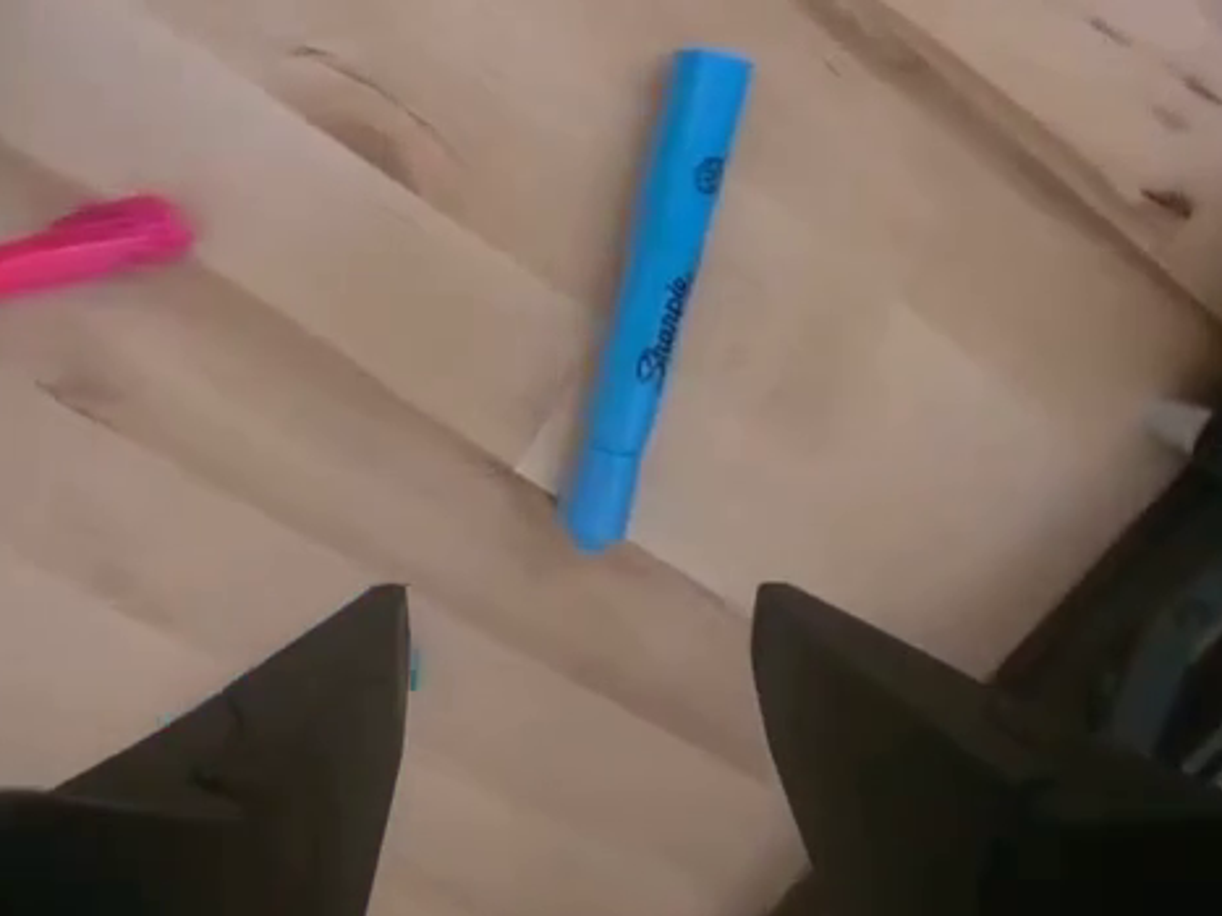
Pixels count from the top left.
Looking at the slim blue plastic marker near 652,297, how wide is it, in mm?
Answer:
16 mm
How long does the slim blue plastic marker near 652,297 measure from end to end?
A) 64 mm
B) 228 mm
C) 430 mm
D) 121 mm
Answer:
D) 121 mm
